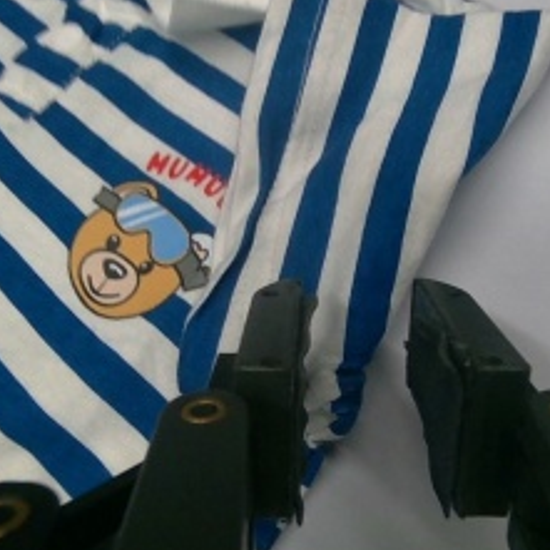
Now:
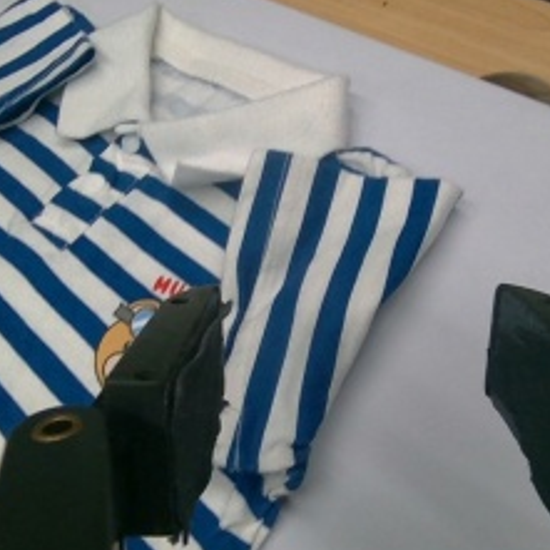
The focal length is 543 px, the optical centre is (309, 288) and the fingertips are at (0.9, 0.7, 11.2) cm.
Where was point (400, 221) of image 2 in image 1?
[484, 68]
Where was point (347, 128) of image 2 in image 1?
out of view
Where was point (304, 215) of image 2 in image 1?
[350, 63]
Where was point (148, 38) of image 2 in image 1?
out of view
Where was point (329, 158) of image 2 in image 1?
out of view
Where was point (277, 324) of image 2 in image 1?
[314, 207]
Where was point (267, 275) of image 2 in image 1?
[299, 142]
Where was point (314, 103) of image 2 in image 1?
out of view
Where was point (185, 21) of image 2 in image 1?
out of view
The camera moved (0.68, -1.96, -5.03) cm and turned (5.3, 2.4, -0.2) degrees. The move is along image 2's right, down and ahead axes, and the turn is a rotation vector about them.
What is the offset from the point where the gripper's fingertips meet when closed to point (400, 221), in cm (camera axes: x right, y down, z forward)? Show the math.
Same point in image 1: (484, 68)
Lens distortion: small
Corrected for the turn = (484, 68) rotated by (-5.3, -2.4, 0.2) degrees = (455, 127)
Shift in y = 127 - 221 = -94 px
Pixels from centre = 127 - 288 = -161 px
Depth = (focal length × move down - pixels from centre × move ahead) / shift = (543 × (-1.96) - (-161) × (-5.03)) / (-94) = (-1064.28 - 809.83) / (-94) = -1874.11 / (-94) = 19.9 cm
Right of the camera = (x - centre x) × depth / focal length = (400 - 309) × 19.9 / 543 = 3.3 cm
Down from the camera = (y - centre y) × depth / focal length = (221 - 288) × 19.9 / 543 = -2.5 cm
Offset = (right, down, depth) - fingertips = (3.3, -2.5, 19.9) - (0.9, 0.7, 11.2) = (2.4, -3.2, 8.7) cm
Between the fingers? no
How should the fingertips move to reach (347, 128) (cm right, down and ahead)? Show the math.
Same point in image 1: out of view, so can't triangulate
Depth ≈ 21.8 cm
Right of the camera = (x - centre x) × depth / focal length = (347 - 309) × 21.8 / 543 = 1.5 cm
Down from the camera = (y - centre y) × depth / focal length = (128 - 288) × 21.8 / 543 = -6.4 cm
Offset = (right, down, depth) - fingertips = (1.5, -6.4, 21.8) - (0.9, 0.7, 11.2) = (0.6, -7.1, 10.6) cm
Between the fingers? no
